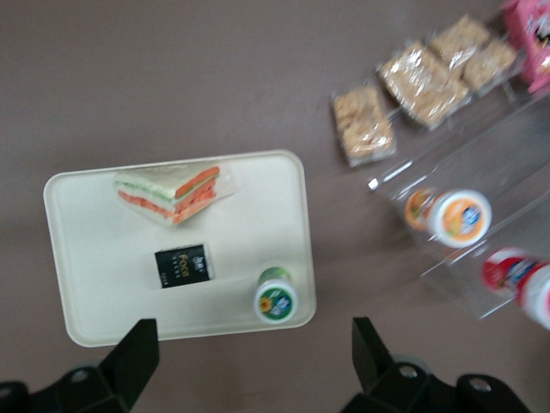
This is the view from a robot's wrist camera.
[request] Verify: TCP axis passes within 1.7in of the green gum. Return a boolean.
[reply] false
[request] How far would my fingertips travel in a straight line to get to the small black packet in inches? Roughly is fine.
[reply] 14
[request] gripper to the wrapped sandwich move?? left right up down fwd back
(Unit: inches) Roughly is fine. Positive means right and down and forward.
[reply] [-5, -2, +10]
[request] left shift needed to align gripper with the beige tray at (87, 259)? Return a boolean.
[reply] true
